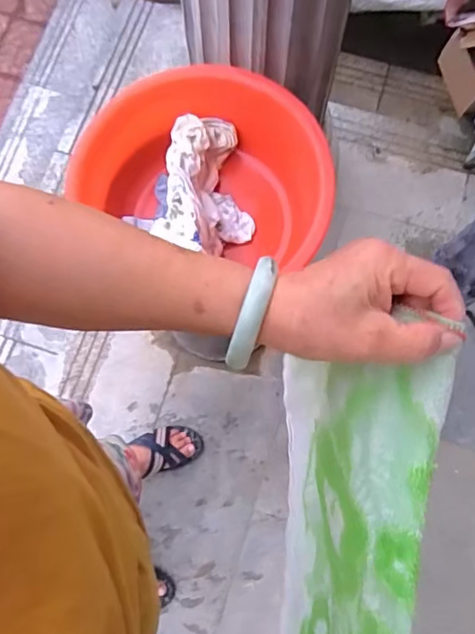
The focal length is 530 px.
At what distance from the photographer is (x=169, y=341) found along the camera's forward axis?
4.475 ft

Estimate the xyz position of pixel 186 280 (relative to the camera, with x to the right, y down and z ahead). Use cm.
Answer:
(-3.1, -1.9, 32.8)

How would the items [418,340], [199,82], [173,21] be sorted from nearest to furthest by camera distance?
[418,340] → [199,82] → [173,21]

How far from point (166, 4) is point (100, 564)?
1889 millimetres

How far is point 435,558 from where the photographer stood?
1203mm

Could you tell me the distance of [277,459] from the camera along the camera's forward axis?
50.24 inches

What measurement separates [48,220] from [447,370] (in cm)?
25.8

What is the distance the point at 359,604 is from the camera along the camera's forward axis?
0.348 metres

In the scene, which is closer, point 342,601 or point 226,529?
point 342,601

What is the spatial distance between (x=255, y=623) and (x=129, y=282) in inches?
44.18

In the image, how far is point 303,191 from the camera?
0.970 m

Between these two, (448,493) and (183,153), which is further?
(448,493)

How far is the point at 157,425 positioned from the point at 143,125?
0.695 meters

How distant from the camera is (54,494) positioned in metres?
0.229

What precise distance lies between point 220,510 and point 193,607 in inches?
9.08

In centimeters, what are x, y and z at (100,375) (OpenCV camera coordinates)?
(-34.4, 15.6, 133.9)

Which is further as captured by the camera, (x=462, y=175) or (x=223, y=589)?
(x=462, y=175)

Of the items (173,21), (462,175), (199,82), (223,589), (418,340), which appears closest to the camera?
(418,340)

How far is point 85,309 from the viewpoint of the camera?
0.338 metres

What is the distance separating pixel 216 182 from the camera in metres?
0.972

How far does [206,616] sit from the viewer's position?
1.176m

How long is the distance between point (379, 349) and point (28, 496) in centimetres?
20.4

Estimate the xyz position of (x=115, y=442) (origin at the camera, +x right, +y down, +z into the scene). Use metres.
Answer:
(-0.149, 0.157, 0.641)
